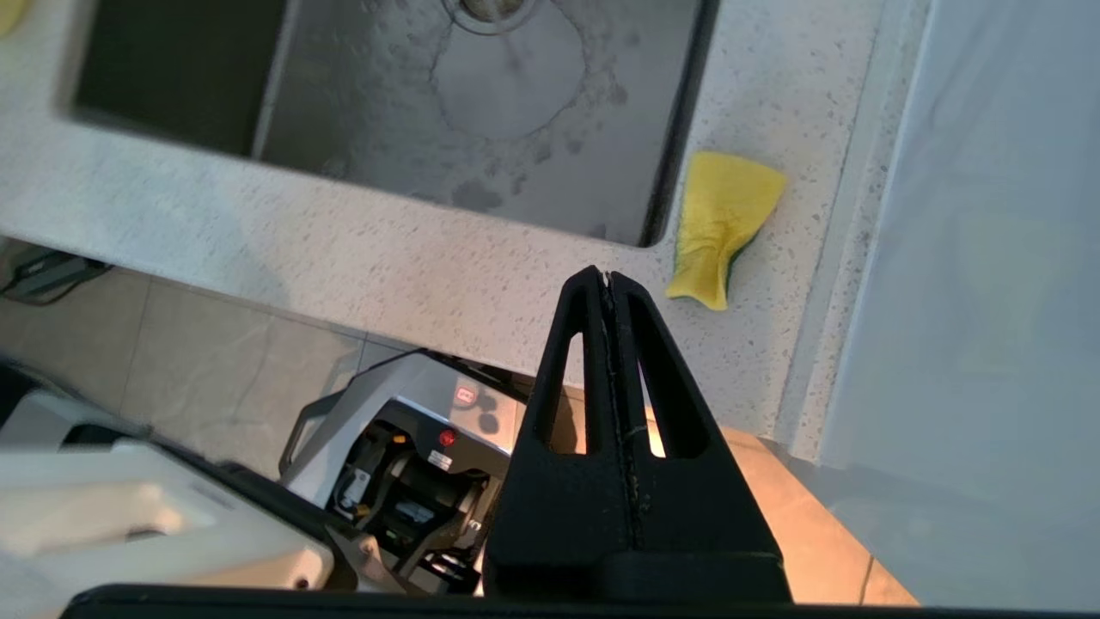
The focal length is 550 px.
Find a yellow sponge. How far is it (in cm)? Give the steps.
Position in the image: (731, 187)
Endpoints: (699, 301), (741, 158)
Span in pixels = √((741 - 699)² + (301 - 158)²) = 149 px
Actual span ≈ 9.7 cm
Depth = focal length · actual span / span in pixels = 550 · 9.7 / 149 = 35.8 cm
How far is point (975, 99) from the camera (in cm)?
24.4
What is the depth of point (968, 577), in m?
0.186
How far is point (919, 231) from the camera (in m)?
0.270
